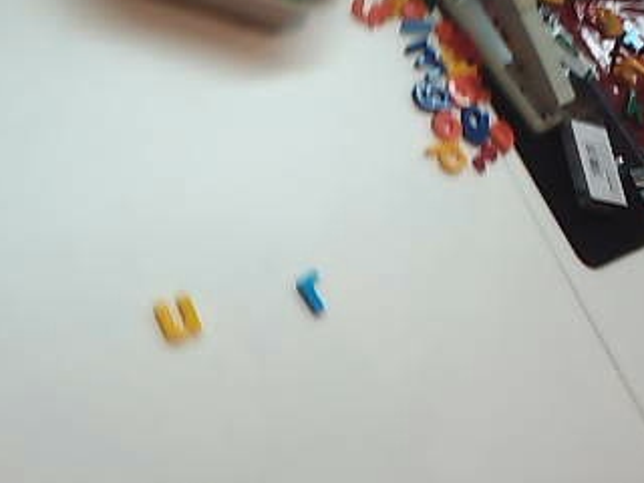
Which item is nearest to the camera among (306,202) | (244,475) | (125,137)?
(244,475)

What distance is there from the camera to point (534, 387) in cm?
63.1

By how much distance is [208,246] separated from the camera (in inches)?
21.58

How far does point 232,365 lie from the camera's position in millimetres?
526

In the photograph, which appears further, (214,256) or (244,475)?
(214,256)

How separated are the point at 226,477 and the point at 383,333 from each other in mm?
144

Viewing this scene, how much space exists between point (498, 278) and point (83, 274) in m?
0.299

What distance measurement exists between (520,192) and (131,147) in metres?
0.311

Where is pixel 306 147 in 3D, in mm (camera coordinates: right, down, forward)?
(-10, -64, 618)

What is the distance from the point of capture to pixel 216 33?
2.024 feet

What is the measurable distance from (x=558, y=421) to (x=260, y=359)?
0.717 feet

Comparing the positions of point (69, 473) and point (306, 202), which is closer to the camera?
point (69, 473)

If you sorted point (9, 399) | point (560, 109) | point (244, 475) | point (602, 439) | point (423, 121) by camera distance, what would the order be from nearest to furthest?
point (9, 399)
point (244, 475)
point (602, 439)
point (423, 121)
point (560, 109)

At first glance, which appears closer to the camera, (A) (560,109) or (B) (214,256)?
(B) (214,256)

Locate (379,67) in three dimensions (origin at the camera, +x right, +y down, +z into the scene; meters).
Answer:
(0.043, -0.131, 0.684)

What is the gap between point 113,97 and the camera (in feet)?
1.820

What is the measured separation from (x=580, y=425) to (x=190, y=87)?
344 mm

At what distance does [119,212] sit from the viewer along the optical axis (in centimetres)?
52.7

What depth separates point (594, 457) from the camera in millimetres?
631

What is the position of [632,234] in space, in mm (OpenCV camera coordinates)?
(246, -7, 746)

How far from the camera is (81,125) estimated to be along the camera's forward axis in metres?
0.536

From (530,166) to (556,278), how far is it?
3.66 inches

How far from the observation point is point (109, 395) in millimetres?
483
